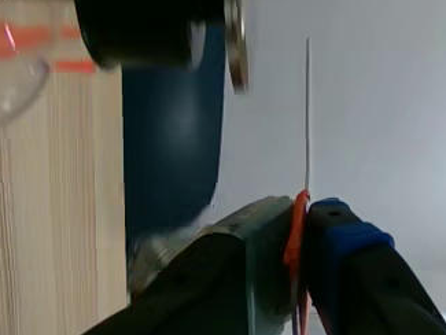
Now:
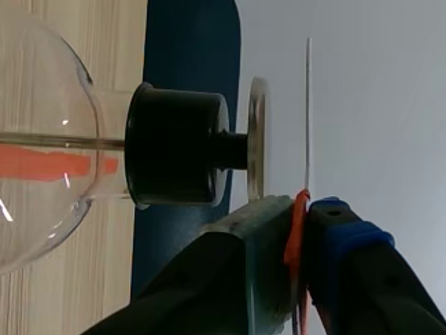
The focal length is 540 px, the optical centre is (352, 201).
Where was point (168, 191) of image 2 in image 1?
[135, 51]
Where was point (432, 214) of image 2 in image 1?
[434, 112]
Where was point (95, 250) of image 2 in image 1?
[82, 143]
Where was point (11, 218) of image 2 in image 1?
out of view
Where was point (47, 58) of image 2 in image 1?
out of view
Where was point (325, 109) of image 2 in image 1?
out of view
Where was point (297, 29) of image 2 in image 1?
out of view
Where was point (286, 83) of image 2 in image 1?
out of view
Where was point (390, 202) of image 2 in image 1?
[391, 99]
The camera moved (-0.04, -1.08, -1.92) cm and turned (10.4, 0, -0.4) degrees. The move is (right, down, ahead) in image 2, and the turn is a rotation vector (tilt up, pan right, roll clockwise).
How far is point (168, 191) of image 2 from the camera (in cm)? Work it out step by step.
In image 1: (135, 51)
Lens distortion: small
Without the rotation = (135, 51) rotated by (-10.4, 0, 0.4) degrees = (143, 151)
Parallax in y = 151 - 191 = -40 px
Pixels from centre = 151 - 201 = -50 px
Depth = (focal length · move down - pixels from centre · move ahead) / parallax = (540 · (-1.08) - (-50) · (-1.92)) / (-40) = (-583.2 - 96) / (-40) = -679.2 / (-40) = 17.0 cm
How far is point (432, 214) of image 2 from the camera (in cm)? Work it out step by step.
In image 1: (434, 112)
Lens distortion: small
Without the rotation = (434, 112) rotated by (-10.4, 0, 0.4) degrees = (433, 211)
Parallax in y = 211 - 214 = -3 px, too small to triangulate
Depth by eye ≈ 151.5 cm
